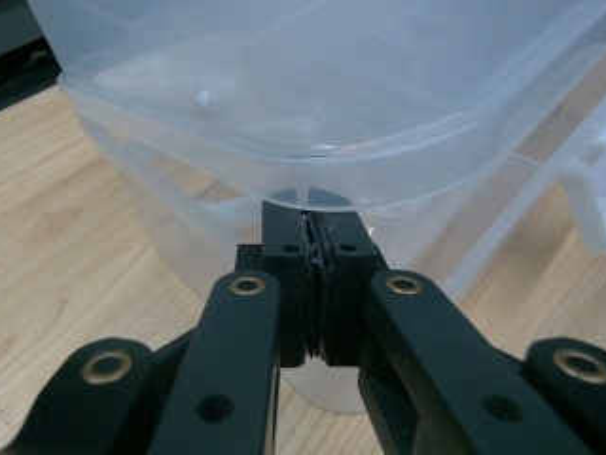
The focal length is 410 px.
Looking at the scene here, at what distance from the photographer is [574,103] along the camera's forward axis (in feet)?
1.149

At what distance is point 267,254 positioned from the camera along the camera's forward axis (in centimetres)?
8.7

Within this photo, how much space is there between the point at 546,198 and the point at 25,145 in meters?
0.402

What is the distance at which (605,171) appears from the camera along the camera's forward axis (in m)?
0.174

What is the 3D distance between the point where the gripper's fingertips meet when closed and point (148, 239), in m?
0.182

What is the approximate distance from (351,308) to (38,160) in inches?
13.04

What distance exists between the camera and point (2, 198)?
0.953 ft

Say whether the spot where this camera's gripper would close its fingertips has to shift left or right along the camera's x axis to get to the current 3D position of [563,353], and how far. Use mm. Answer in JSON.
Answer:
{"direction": "right", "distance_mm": 36}

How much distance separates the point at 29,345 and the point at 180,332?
0.277ft

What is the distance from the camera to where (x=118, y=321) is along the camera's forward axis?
223 mm

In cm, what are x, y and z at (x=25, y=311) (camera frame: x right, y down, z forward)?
(-16.3, 4.9, 22.8)

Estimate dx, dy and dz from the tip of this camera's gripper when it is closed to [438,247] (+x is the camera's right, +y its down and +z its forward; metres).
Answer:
(0.080, 0.010, 0.144)

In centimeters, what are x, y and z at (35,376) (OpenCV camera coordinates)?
(-14.0, 7.8, 20.3)

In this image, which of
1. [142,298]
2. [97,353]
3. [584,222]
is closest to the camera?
[97,353]

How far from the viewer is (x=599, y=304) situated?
23.0 cm

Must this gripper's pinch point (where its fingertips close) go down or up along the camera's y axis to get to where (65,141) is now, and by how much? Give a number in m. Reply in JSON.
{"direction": "up", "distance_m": 0.075}

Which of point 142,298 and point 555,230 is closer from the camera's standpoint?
point 142,298

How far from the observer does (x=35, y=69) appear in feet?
5.718

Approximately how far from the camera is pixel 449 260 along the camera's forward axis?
0.250 meters

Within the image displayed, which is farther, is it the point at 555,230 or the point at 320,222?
the point at 555,230

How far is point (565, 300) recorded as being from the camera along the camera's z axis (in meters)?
0.231

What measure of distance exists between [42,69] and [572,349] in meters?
2.189

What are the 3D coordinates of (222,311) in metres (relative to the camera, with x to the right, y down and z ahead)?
(-0.014, 0.014, 0.070)

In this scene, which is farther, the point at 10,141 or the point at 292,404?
the point at 10,141

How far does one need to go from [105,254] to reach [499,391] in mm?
252

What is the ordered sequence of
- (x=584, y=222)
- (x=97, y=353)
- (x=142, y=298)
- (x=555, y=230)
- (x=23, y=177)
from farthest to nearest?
(x=23, y=177) > (x=555, y=230) > (x=142, y=298) > (x=584, y=222) > (x=97, y=353)

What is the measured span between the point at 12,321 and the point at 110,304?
0.057 meters
